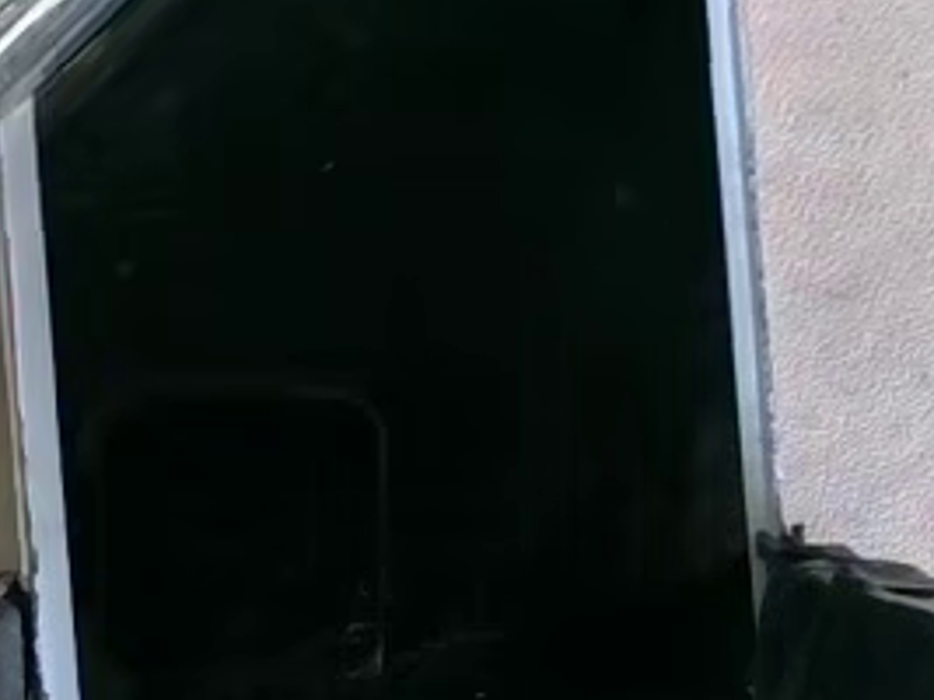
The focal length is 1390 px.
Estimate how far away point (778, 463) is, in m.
0.108
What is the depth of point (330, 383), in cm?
9.7
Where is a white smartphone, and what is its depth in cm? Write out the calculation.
Pixel: (386, 320)
Opposite edges: (18, 411), (758, 354)
Apparent size = √((758 − 18)² + (411 − 354)²) = 742 px
Physical size ≈ 5.3 cm
Distance from the camera = focal length × physical size / apparent size = 1390 × 5.3 / 742 = 9.9 cm
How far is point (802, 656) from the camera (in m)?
0.093
